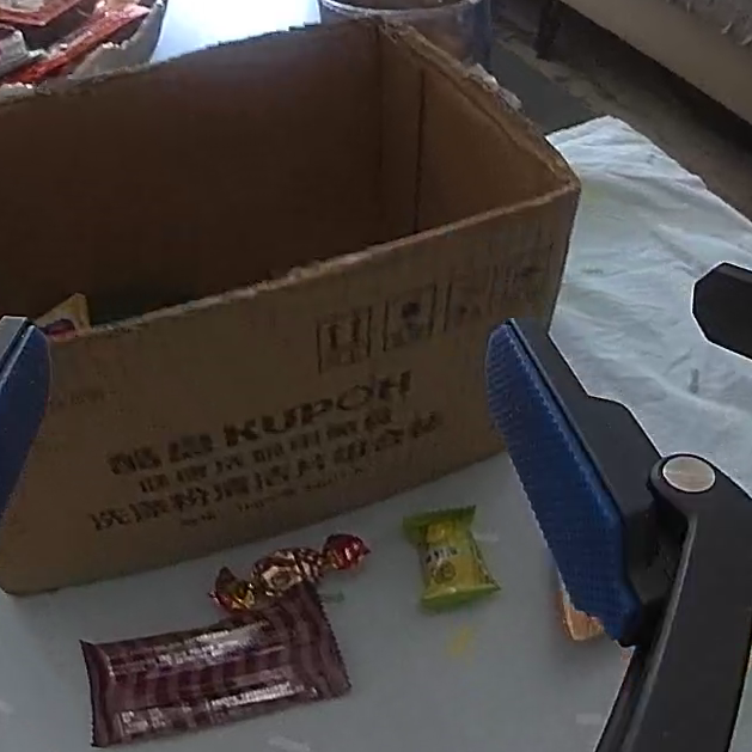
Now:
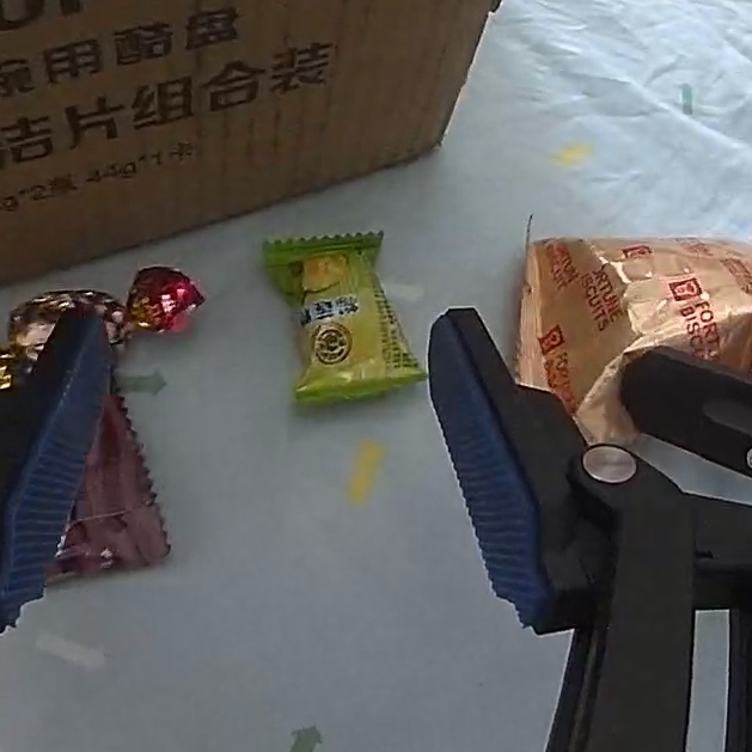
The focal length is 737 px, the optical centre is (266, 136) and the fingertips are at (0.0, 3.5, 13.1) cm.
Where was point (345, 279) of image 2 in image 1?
[451, 535]
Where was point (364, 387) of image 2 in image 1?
[463, 595]
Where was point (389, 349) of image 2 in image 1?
[477, 574]
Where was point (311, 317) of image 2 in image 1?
[431, 558]
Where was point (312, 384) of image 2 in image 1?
[432, 595]
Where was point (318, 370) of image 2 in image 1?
[435, 587]
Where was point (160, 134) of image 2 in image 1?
[347, 465]
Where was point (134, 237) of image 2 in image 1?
[323, 514]
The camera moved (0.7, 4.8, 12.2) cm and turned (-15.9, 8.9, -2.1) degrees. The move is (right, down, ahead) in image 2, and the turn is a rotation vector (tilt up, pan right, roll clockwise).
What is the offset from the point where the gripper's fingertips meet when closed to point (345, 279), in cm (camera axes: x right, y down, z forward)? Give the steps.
Match in image 1: (451, 535)
Lens distortion: too large to triangulate
Depth by eye ~ 16.3 cm
Right of the camera = (x - centre x) * depth / focal length = (345 - 266) * 16.3 / 737 = 1.7 cm
Down from the camera = (y - centre y) * depth / focal length = (279 - 136) * 16.3 / 737 = 3.2 cm
Offset = (right, down, depth) - fingertips = (1.7, 3.2, 16.3) - (0.0, 3.5, 13.1) = (1.7, -0.3, 3.2) cm
Would closing now pinch that exact spot? no
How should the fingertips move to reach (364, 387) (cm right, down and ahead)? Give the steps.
Match in image 1: (463, 595)
Lens distortion: too large to triangulate
Depth by eye ~ 15.3 cm
Right of the camera ~ 2.1 cm
Down from the camera ~ 5.5 cm
Offset = (right, down, depth) - fingertips = (2.1, 5.5, 15.3) - (0.0, 3.5, 13.1) = (2.1, 2.0, 2.2) cm
Would closing now pinch that exact spot? no
